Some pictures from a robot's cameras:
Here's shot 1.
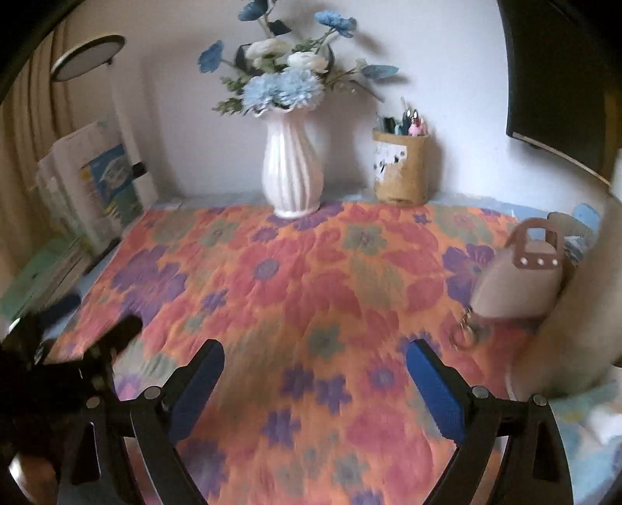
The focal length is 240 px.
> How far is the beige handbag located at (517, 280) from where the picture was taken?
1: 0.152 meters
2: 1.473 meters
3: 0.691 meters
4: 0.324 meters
1
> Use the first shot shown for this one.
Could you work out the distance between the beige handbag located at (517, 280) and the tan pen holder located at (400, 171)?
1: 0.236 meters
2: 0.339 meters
1
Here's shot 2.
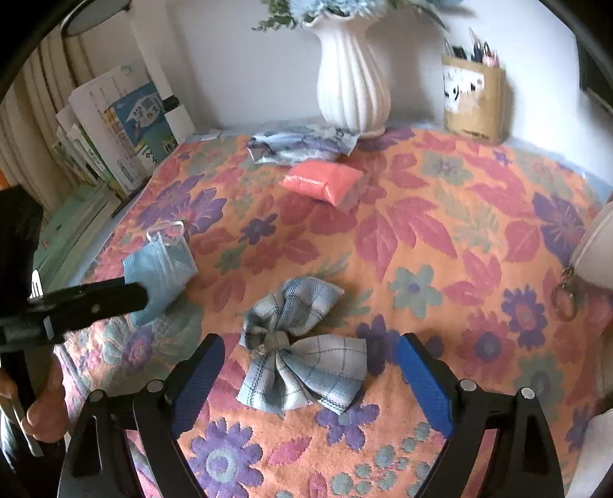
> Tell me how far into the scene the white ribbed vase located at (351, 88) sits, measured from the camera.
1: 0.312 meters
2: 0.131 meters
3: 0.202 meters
3
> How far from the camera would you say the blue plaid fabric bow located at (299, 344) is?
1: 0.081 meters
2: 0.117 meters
2
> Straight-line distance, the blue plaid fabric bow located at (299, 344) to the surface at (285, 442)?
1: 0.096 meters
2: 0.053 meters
2
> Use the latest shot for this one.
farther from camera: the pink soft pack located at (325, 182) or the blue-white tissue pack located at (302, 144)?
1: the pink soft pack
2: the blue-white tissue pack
2
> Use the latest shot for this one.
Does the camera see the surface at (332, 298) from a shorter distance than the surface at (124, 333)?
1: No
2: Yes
2
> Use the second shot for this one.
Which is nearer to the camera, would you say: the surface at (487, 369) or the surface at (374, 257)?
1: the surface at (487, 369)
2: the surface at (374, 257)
1
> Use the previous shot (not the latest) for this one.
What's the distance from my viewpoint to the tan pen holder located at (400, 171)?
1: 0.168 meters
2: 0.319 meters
2
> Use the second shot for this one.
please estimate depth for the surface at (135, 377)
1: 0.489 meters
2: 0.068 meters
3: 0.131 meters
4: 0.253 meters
3
